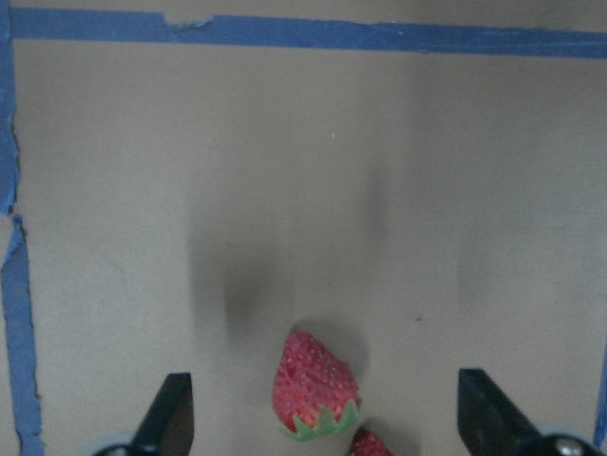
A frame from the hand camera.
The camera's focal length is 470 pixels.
For the TCP to reach the red strawberry at x=316, y=398, what translation is needed in the TCP frame?

2 millimetres left, 6 millimetres down, 1 millimetre forward

